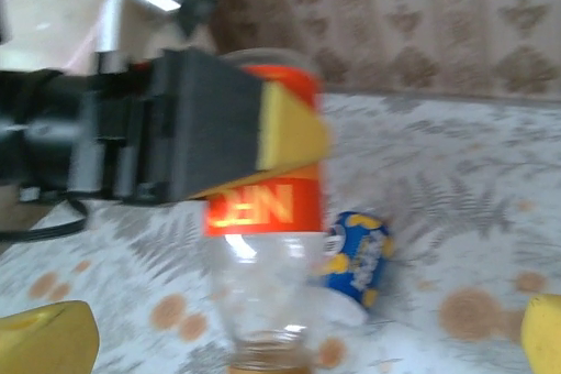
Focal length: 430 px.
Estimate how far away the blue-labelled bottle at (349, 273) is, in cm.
36.2
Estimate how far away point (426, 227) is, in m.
0.413
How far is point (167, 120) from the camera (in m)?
0.169
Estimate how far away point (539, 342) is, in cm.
8.8
